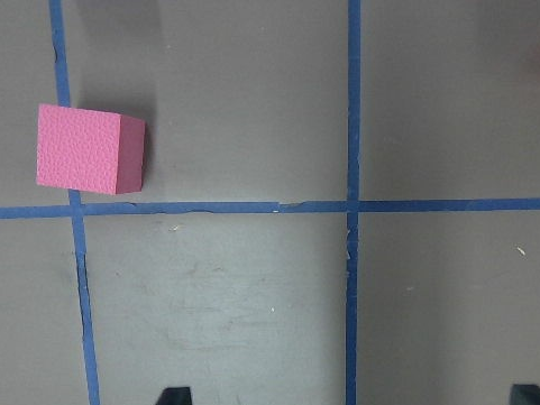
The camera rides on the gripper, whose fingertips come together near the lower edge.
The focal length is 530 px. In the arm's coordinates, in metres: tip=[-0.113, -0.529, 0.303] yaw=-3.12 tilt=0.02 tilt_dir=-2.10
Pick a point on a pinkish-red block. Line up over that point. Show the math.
Pinkish-red block: at (90, 150)
Where the gripper would land: (330, 245)
Error right in the picture ≈ -0.176 m
Error up in the picture ≈ 0.083 m
Picture right, in the arm's axes = (cos(yaw), sin(yaw)) = (cos(-3.12), sin(-3.12)) = (-1.000, -0.022)
Picture up, in the arm's axes = (-sin(yaw), cos(yaw)) = (0.022, -1.000)
Move = error right × picture right + error up × picture up = -0.176 × (-1.000, -0.022) + 0.083 × (0.022, -1.000) = (0.178, -0.079) m
New position = tip + move = (-0.113, -0.529) + (0.178, -0.079) = (0.065, -0.608) m
Distance to move = √(0.178² + (-0.079)²) = 0.195 m
Lined up before the move (within 0.02 m)? 0.195 ≥ 0.02, so no
